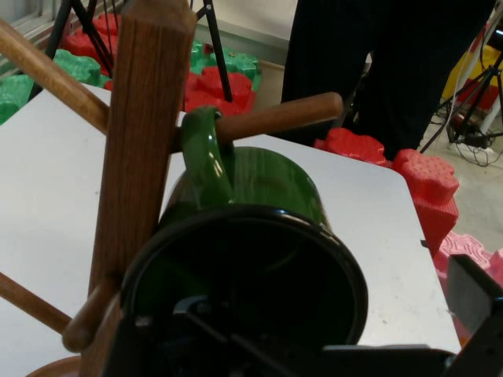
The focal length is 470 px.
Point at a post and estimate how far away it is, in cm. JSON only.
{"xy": [158, 27], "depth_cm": 14.3}
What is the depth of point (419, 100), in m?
1.084
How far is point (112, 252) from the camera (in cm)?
19.2
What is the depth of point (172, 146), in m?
0.168
